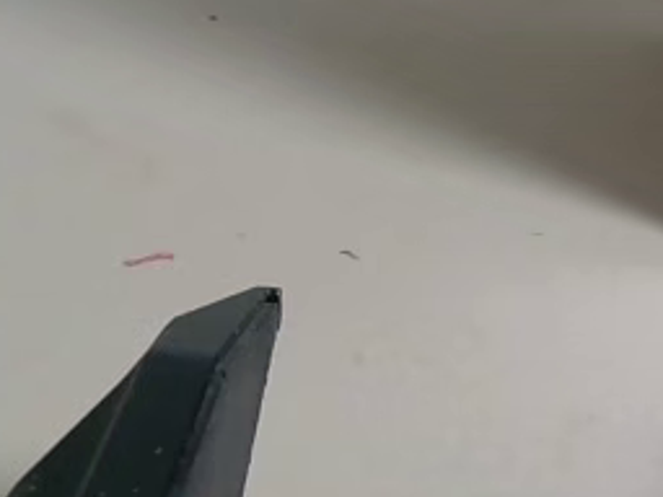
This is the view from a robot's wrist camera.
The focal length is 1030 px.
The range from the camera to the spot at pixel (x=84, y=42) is 26.9 cm.
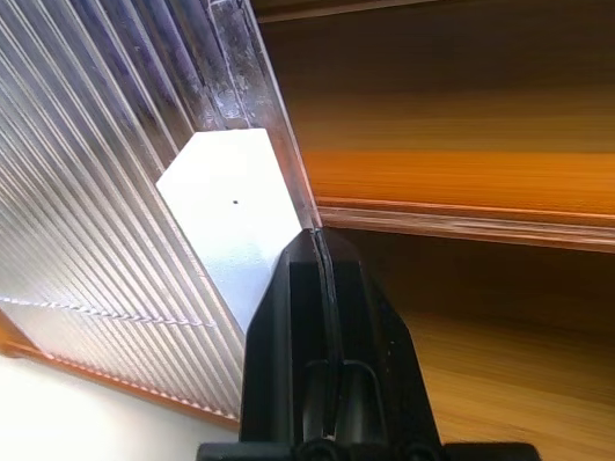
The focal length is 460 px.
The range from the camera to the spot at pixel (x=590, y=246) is 25.0 cm.
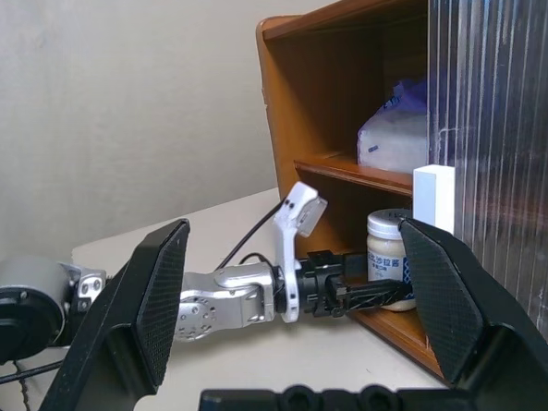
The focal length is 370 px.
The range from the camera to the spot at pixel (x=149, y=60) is 83.5 cm.
